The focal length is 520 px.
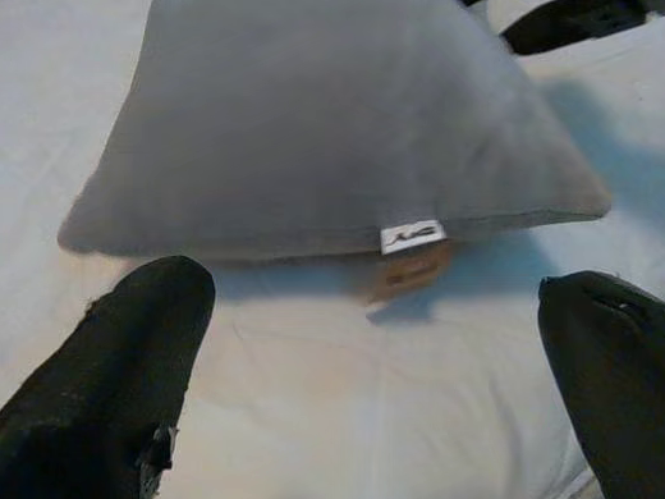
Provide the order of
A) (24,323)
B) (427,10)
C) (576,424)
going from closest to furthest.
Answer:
(576,424)
(427,10)
(24,323)

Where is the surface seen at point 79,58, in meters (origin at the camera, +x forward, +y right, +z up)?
(0.531, -0.258, 0.195)

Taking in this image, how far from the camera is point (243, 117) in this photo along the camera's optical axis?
24.5cm

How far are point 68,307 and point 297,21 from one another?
0.758ft

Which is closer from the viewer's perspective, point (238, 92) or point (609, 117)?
point (238, 92)

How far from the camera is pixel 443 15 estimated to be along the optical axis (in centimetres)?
23.5

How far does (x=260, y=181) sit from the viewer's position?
249mm

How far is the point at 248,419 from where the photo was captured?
281mm

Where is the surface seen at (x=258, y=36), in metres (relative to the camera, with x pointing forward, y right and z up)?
(0.252, -0.036, 0.103)

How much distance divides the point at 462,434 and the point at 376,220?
12.3 centimetres

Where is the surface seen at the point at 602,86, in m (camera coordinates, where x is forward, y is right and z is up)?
(0.386, 0.198, 0.120)

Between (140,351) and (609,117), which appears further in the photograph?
(609,117)

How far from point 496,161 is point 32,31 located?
578mm

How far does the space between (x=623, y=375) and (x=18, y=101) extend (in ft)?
1.864

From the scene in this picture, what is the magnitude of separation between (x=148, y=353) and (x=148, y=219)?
20.6 centimetres

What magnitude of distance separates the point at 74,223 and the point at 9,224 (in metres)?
0.167

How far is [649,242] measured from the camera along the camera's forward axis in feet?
1.062

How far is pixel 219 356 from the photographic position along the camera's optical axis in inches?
11.89

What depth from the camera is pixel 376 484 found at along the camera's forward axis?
0.869 ft

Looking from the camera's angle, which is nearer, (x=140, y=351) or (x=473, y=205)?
(x=140, y=351)

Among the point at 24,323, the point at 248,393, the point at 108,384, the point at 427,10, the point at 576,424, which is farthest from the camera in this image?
the point at 24,323

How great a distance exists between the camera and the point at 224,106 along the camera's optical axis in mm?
249

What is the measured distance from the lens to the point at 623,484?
0.076 meters
